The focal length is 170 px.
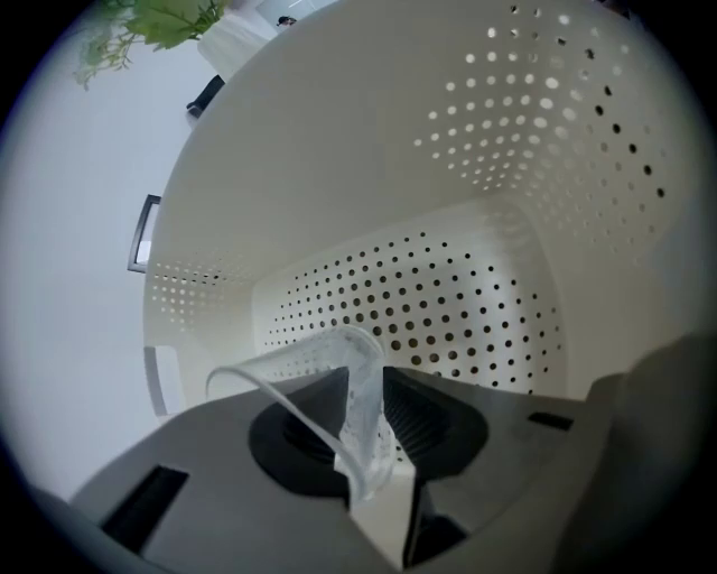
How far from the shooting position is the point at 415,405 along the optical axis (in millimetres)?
70

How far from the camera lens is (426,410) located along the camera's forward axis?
0.207 ft

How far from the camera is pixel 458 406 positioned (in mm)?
55

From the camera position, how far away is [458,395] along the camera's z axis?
6.1 centimetres

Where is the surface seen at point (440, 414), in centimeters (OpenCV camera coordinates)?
(3.3, 5.3, 5.5)

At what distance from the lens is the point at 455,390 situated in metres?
0.06

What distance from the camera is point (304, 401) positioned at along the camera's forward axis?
65mm

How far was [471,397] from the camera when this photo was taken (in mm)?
59

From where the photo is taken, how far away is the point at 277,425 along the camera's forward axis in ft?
0.17

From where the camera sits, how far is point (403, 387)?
7.8 cm
